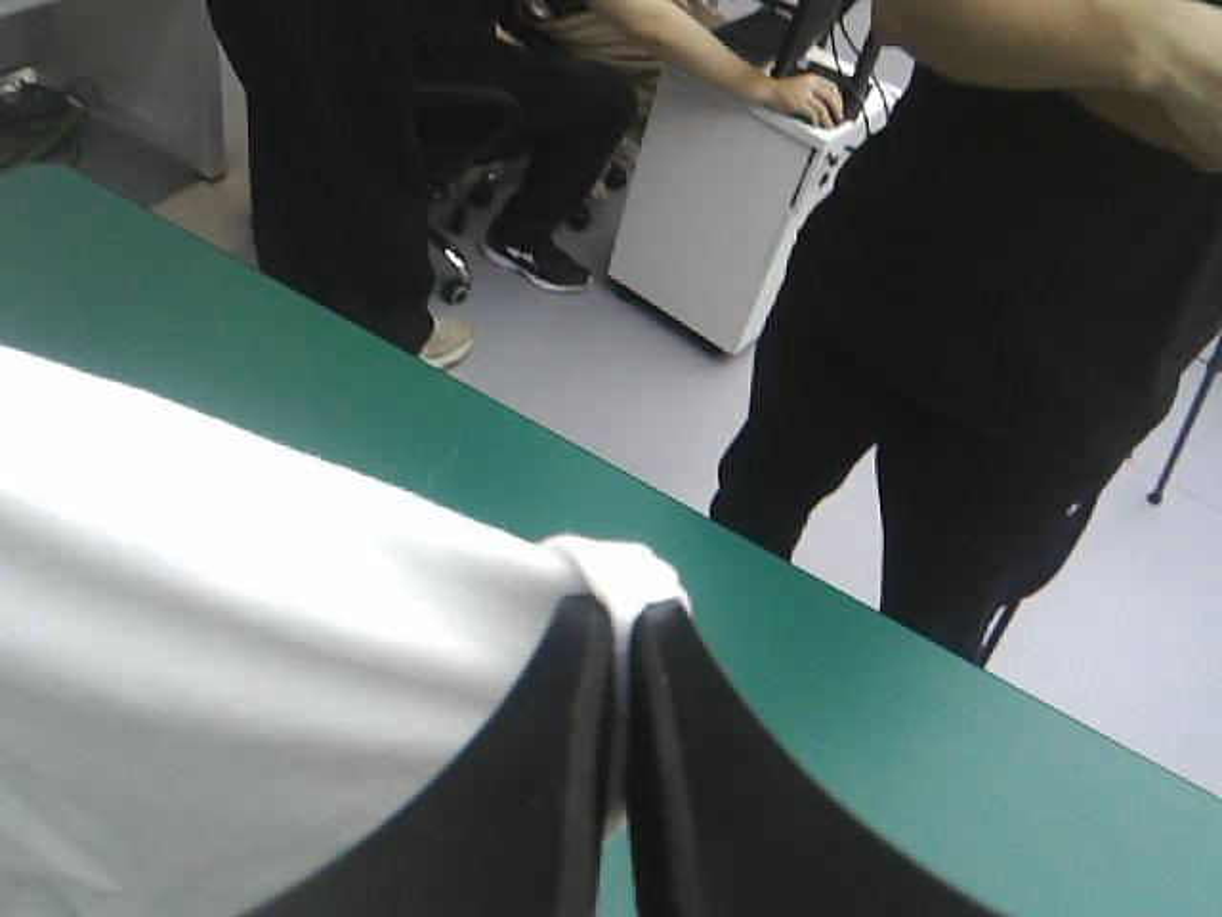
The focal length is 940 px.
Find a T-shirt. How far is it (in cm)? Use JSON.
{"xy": [1007, 253], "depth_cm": 84.5}
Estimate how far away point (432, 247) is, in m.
2.085
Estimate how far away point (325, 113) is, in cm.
147.2
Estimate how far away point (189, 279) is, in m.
0.868
